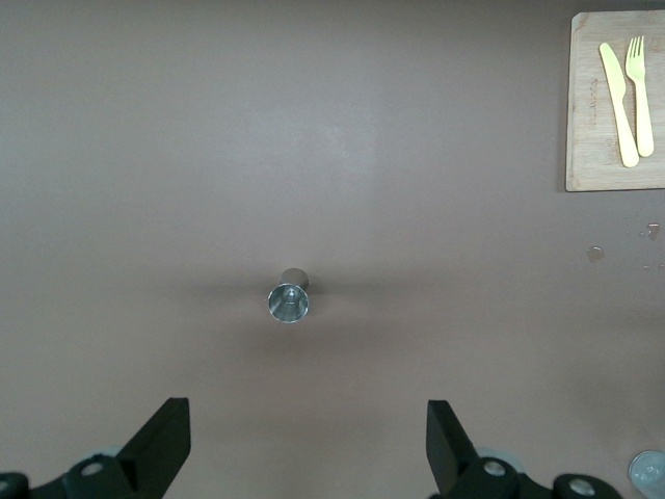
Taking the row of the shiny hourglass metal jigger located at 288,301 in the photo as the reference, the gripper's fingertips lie below it.
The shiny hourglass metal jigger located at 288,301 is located 0.326 m from the end effector's fingertips.
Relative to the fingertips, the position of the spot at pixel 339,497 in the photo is lower.
